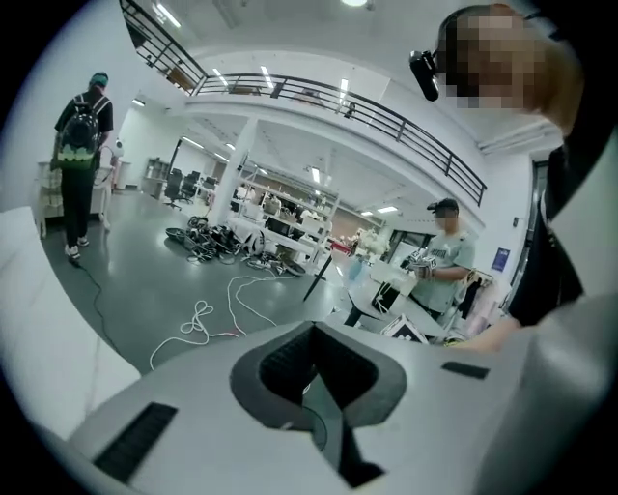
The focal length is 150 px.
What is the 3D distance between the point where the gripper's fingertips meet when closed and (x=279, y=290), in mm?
1748

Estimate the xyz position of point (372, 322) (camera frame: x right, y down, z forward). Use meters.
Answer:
(0.857, 1.041, 1.840)

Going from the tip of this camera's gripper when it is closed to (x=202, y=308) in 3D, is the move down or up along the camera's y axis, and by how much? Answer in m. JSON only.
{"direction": "down", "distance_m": 0.427}

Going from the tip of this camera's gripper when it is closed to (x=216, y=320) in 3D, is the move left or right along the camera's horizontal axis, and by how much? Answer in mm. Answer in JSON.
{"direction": "left", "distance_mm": 729}

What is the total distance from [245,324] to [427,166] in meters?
3.496

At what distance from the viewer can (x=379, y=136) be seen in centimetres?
197.9

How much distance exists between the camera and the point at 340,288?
103.46 inches

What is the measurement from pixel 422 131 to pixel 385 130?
0.874m

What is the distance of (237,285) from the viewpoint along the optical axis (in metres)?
1.457

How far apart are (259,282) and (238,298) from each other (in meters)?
0.435

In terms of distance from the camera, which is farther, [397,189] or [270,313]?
[397,189]

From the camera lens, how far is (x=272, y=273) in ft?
6.902

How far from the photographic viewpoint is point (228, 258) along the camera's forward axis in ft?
6.183

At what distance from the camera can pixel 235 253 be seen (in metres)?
2.080

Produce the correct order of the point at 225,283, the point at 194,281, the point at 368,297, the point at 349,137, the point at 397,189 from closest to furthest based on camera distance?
the point at 368,297
the point at 194,281
the point at 225,283
the point at 349,137
the point at 397,189

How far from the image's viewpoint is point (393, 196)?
11.583 feet

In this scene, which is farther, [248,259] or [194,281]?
[248,259]

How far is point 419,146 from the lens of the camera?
2185 mm

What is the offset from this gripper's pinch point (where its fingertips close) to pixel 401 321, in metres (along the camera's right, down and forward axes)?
(0.145, 0.070, 0.100)

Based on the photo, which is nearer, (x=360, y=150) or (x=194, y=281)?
(x=194, y=281)

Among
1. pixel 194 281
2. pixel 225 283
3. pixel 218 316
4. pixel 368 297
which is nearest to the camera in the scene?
pixel 368 297

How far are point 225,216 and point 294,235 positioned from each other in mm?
1647

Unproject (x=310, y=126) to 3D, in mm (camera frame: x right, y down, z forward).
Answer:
(-16, -2113, 2076)

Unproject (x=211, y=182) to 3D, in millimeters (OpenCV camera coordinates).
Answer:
(-4183, -2801, 5129)

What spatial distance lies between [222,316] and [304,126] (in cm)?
293.6

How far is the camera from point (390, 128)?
2.160 metres

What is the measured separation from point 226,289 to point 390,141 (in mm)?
3220
